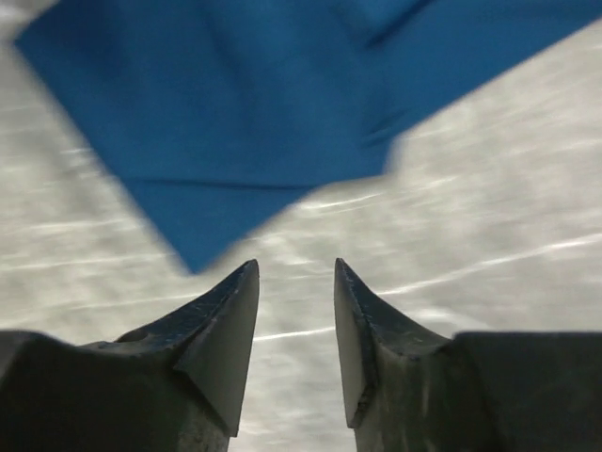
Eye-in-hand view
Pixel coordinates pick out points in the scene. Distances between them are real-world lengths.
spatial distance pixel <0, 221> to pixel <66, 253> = 0.052 meters.
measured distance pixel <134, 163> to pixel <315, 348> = 0.198 meters.
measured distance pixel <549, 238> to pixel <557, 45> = 0.151 meters.
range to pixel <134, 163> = 0.266 meters.
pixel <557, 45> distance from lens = 0.282 meters.
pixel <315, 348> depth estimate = 0.299 meters.
